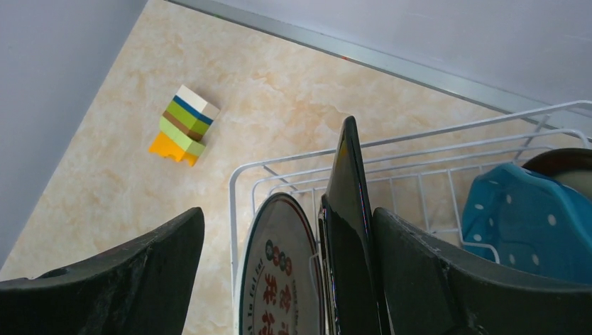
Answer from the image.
the spot at pixel <573, 21> depth value (inches) = 9
the spot at pixel <573, 21>–the spot at pixel <377, 225> distance (inches) = 9
distant one of the spot at pixel <377, 225>, the spot at pixel <394, 145> = spot at pixel <394, 145>
the spot at pixel <179, 160> / the spot at pixel <33, 65> distance (inches) = 14
distance from camera to the spot at pixel <179, 160> (inches) = 18
the spot at pixel <33, 65> behind the spot at pixel <375, 238> (depth) (inches) = 16
camera depth of the spot at pixel <516, 204> (inches) = 9
spatial distance the spot at pixel <394, 145> to the spot at pixel <375, 238> (inches) = 10
